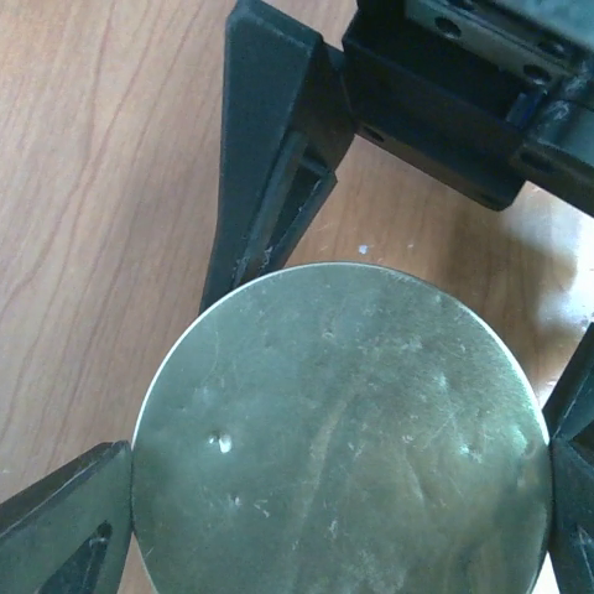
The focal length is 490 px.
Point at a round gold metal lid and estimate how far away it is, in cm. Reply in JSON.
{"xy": [343, 438], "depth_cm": 9.3}
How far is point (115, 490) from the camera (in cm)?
8.7
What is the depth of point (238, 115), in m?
0.097
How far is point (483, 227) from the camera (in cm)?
17.4
